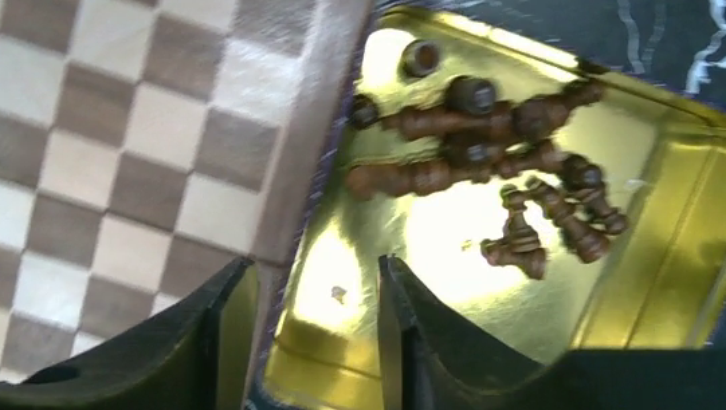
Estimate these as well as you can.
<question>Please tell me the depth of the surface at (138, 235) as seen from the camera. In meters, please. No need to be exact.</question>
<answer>0.25 m.</answer>
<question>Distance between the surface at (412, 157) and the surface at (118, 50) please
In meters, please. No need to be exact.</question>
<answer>0.13 m.</answer>
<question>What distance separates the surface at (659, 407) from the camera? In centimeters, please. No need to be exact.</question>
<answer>3 cm.</answer>
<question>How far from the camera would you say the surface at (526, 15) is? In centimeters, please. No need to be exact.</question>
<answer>26 cm.</answer>
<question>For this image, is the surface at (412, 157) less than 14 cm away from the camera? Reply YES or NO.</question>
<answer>NO.</answer>
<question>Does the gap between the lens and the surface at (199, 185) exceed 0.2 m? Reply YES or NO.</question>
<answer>YES.</answer>
